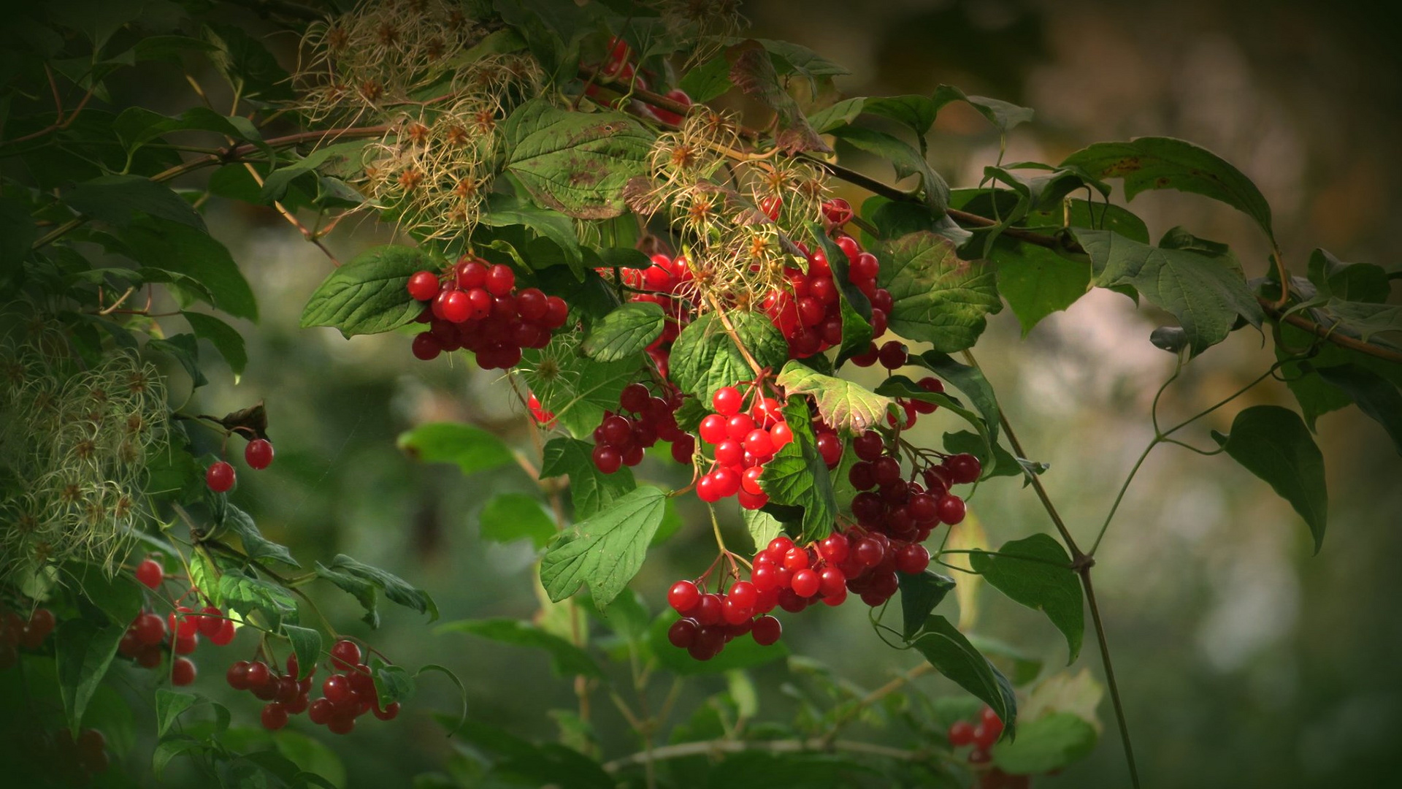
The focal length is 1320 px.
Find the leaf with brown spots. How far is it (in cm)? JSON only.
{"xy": [1174, 172], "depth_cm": 39.4}
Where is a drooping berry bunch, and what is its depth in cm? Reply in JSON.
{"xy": [296, 692], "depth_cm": 43.0}
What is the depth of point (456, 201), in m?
0.344
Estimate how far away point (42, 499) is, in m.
0.376
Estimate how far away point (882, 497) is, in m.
0.350
